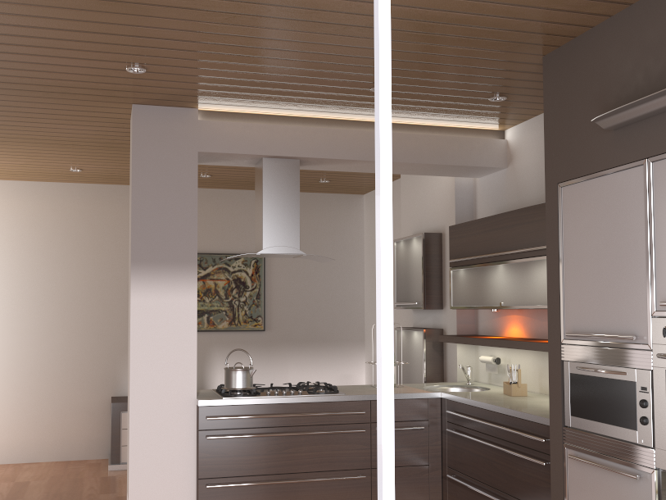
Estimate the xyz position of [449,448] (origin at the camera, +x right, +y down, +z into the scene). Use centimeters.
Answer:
(74, 127, 464)

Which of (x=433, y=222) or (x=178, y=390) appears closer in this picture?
(x=178, y=390)

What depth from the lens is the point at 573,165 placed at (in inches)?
135

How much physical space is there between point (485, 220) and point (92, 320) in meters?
4.11

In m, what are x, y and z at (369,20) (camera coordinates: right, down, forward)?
(0.15, -1.00, 3.20)

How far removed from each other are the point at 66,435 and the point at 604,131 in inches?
224

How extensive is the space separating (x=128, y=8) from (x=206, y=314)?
4.64m

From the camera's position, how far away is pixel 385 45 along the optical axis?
3.85ft

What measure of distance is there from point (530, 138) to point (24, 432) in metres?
5.24

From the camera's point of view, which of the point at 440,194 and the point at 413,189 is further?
the point at 413,189

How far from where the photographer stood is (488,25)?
10.8ft

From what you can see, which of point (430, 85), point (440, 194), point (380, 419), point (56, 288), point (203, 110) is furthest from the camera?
point (56, 288)

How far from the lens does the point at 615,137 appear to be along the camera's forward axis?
10.4 feet

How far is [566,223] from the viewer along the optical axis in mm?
3489

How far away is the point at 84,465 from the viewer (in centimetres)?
665

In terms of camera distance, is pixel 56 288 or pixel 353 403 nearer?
pixel 353 403

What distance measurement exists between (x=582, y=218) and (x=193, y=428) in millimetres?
2532

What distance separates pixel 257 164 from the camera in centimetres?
485

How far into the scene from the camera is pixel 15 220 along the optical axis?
687 cm

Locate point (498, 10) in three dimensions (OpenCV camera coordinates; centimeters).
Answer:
(69, -101, 312)

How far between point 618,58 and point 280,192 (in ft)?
7.33

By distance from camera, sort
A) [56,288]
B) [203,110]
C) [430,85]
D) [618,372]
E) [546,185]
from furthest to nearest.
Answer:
[56,288]
[203,110]
[430,85]
[546,185]
[618,372]

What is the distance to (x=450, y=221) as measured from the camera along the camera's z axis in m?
5.62
